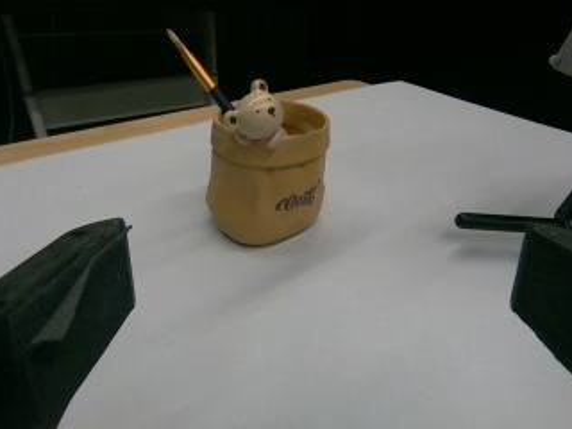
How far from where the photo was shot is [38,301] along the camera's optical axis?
5.9cm

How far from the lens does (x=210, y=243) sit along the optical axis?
0.265 metres

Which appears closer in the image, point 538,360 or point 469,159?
point 538,360

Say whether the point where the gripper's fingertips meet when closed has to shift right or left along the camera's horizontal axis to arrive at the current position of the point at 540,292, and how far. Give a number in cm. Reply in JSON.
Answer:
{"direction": "right", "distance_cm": 4.5}

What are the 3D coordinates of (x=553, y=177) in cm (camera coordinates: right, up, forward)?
(26.4, 3.6, 38.3)

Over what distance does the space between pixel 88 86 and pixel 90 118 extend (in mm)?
129

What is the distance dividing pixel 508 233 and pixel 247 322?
0.215 m

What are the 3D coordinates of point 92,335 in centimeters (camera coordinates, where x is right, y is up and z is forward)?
(-3.6, -2.2, 7.2)

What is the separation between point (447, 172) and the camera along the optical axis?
1.244 feet

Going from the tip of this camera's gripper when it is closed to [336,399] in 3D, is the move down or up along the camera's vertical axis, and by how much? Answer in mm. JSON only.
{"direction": "down", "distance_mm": 76}

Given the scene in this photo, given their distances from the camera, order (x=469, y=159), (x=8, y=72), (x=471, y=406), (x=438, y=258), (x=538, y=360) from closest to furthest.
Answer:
(x=471, y=406) → (x=538, y=360) → (x=438, y=258) → (x=469, y=159) → (x=8, y=72)

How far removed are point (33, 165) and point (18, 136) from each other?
4.654 ft

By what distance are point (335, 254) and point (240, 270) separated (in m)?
0.066

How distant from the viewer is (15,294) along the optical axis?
5.7 centimetres

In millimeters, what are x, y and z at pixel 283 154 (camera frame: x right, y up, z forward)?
(-2, 36, 232)

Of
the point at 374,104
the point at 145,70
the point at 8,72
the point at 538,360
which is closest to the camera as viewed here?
the point at 538,360

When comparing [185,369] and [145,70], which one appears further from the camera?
[145,70]

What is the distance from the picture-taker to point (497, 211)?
323 mm

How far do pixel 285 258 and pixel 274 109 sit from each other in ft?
0.321

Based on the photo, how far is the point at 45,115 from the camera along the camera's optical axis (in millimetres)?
1470

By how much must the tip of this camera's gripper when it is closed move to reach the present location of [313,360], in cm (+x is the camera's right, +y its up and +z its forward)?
(0.5, -6.5, 8.0)

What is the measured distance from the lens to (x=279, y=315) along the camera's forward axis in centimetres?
21.6

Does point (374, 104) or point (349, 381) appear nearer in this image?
point (349, 381)

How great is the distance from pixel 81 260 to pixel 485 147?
0.462 metres

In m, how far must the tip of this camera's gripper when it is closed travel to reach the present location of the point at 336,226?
0.182

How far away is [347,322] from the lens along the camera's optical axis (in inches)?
8.44

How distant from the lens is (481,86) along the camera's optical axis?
117.8 cm
